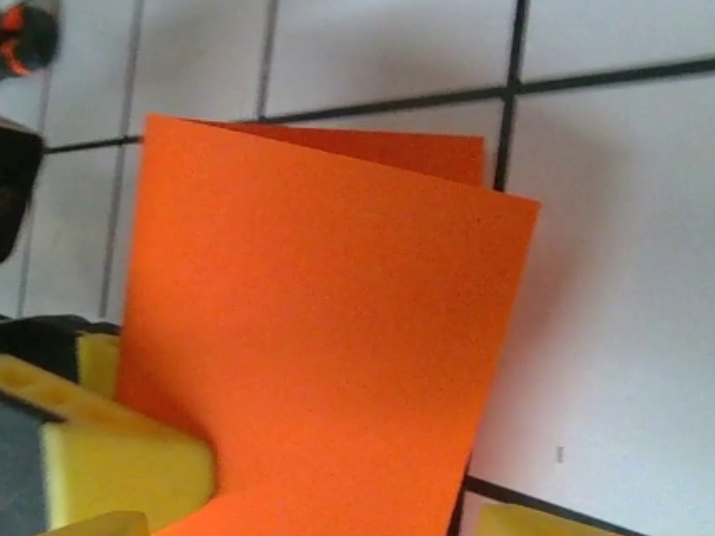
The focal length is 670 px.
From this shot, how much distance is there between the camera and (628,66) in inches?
6.16

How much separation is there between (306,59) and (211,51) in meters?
0.058

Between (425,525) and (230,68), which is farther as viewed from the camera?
(230,68)

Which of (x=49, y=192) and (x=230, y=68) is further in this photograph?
(x=49, y=192)

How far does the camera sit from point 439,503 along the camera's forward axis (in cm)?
14.4

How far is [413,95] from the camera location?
0.196 m

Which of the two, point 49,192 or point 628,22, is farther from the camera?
point 49,192

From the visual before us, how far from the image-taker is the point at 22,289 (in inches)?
14.58

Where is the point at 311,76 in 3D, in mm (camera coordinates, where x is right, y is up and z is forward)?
(-16, 64, 225)

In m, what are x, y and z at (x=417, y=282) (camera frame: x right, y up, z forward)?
(0.012, -0.003, 0.142)

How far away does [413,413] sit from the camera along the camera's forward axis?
0.143 metres

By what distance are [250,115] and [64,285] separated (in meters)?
0.159

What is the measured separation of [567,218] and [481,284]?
38mm

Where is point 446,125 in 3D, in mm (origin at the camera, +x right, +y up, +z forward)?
(24, 39, 187)

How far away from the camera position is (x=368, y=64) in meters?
0.208

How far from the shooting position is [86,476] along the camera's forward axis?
0.135 meters

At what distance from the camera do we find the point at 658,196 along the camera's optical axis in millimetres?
149

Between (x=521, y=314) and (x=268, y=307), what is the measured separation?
0.204 feet

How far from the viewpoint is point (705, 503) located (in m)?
0.136

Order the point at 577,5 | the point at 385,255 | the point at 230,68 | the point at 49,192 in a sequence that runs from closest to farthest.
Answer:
the point at 385,255
the point at 577,5
the point at 230,68
the point at 49,192

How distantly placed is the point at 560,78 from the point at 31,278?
0.311 m

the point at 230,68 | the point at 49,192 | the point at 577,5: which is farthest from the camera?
the point at 49,192
